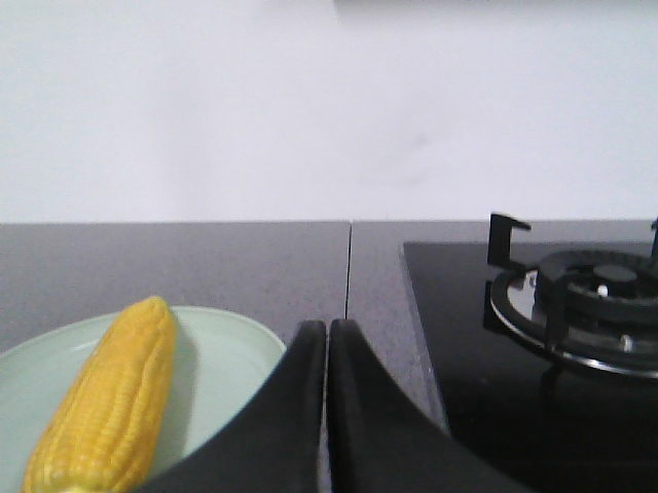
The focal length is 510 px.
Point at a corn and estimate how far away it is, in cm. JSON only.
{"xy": [97, 444], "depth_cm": 22.6}
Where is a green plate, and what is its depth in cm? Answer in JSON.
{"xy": [227, 353], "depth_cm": 34.4}
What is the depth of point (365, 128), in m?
0.62
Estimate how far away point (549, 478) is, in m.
0.26
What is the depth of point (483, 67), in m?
0.60
